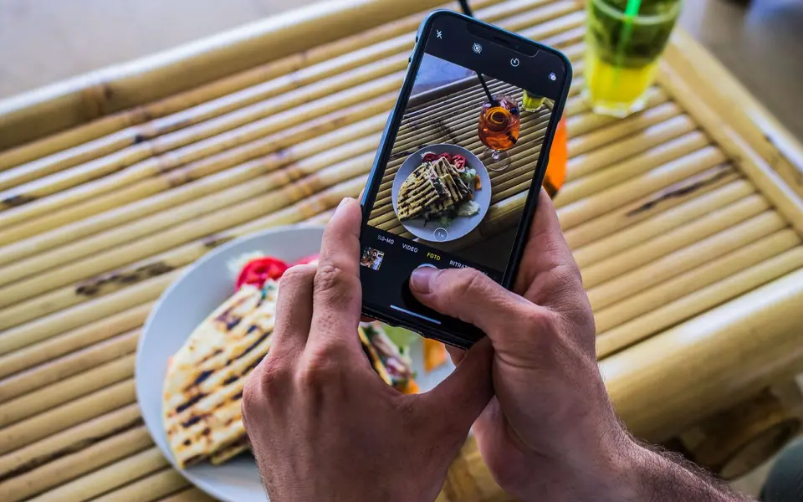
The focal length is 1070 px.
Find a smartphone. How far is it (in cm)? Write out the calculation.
Pixel: (457, 166)
Edge pixels: (405, 327), (505, 31)
Apparent span = √((505 − 405)² + (327 − 31)²) = 312 px
Actual span ≈ 14.0 cm
Depth = focal length × actual span / apparent span = 1070 × 14.0 / 312 = 48.0 cm
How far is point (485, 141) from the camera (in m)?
0.48
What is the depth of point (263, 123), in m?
0.62
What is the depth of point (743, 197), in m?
0.60
